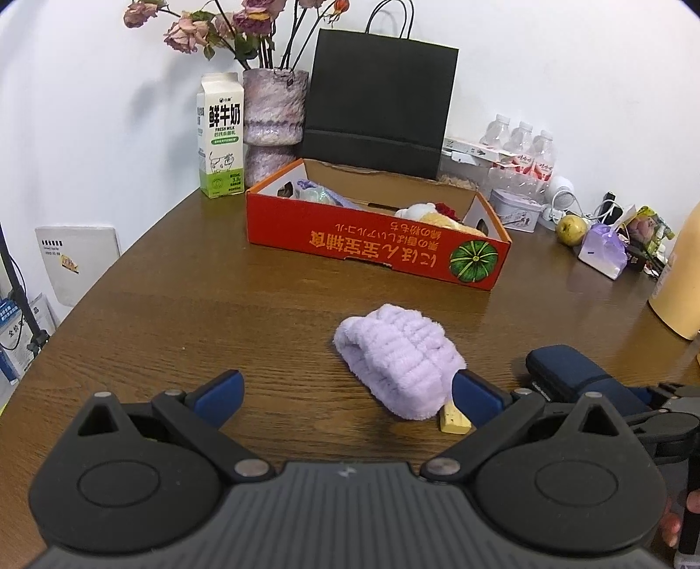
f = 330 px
**Question:** In millimeters, what is the displacement from the camera's optical center to the fluffy lilac towel roll? Use the axes x right, y up, z backward.
**Answer:** (33, -39, -207)

